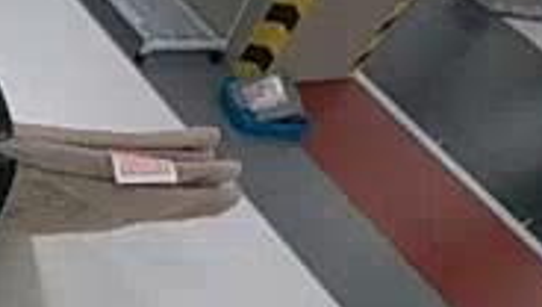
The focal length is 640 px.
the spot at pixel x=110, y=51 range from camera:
54 cm
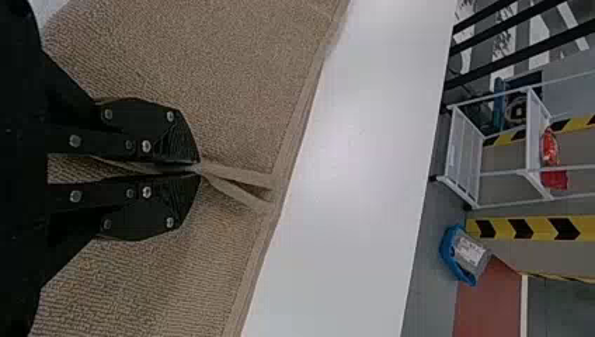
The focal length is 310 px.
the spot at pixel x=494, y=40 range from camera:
268 cm
